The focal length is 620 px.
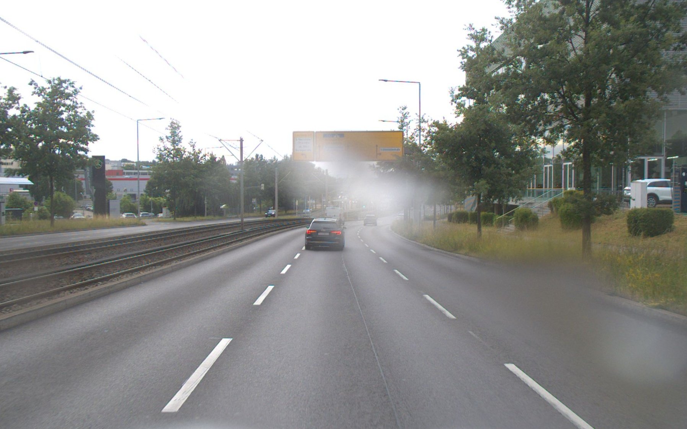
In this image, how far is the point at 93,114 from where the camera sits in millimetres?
51289

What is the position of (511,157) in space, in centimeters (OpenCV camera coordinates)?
(762, -247, 2809)

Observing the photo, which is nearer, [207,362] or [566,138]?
[207,362]

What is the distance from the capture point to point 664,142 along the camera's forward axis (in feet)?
56.1

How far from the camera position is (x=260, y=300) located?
37.3 feet

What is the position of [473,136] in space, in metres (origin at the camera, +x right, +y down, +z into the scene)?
(5.63, -3.24, 26.87)

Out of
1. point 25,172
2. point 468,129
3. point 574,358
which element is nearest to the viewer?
point 574,358

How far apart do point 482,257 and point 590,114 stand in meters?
8.54

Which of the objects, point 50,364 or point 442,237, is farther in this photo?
point 442,237

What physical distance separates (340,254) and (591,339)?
17.5m

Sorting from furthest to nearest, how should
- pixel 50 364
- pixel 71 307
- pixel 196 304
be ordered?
pixel 196 304, pixel 71 307, pixel 50 364

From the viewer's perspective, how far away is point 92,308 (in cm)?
1006

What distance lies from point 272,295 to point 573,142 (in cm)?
780

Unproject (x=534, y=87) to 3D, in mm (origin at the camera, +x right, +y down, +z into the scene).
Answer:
(4730, -3007, 15351)

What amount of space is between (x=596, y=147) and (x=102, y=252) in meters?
17.7

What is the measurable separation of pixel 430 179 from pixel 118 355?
34303 millimetres

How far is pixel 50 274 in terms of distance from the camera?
54.0 ft

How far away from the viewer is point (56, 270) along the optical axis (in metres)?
17.3

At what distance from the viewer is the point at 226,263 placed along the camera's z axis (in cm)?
1970

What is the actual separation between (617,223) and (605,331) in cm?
2537

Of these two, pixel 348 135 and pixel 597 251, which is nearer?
pixel 597 251

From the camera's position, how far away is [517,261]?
1880 centimetres

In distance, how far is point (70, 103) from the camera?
4977 cm
